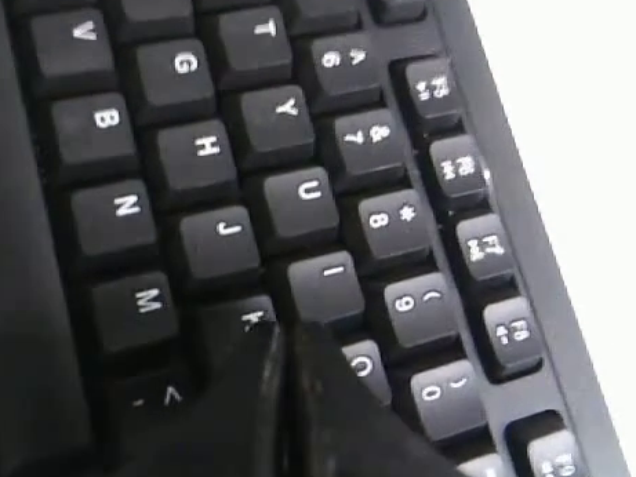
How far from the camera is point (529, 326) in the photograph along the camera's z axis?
0.500 ft

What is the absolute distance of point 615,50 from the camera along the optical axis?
0.20 m

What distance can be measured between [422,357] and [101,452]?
0.07 meters

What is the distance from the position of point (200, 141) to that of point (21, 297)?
0.05 metres

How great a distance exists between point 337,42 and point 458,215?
48 mm

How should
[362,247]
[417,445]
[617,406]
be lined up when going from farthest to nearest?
[617,406]
[362,247]
[417,445]

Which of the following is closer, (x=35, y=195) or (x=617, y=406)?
(x=35, y=195)

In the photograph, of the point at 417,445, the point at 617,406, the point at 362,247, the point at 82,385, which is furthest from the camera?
the point at 617,406

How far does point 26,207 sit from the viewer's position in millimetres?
129

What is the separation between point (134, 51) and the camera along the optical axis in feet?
0.46

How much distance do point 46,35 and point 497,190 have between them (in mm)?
104

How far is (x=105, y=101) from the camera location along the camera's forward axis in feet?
0.45

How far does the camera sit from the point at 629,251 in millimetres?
191

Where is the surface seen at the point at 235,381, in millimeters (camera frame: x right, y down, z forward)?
(-11, 19, 92)

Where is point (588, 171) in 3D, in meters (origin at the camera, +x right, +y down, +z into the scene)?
(0.074, -0.018, 0.192)

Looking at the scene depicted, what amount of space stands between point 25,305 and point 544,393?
109 millimetres

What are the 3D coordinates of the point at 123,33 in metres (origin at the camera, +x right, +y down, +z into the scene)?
(-0.041, -0.044, 0.142)

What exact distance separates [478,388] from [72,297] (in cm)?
8.5

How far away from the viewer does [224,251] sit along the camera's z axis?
13.7 centimetres

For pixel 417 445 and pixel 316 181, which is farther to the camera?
pixel 316 181

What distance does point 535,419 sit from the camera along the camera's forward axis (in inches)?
5.92

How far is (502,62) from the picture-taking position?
190 millimetres
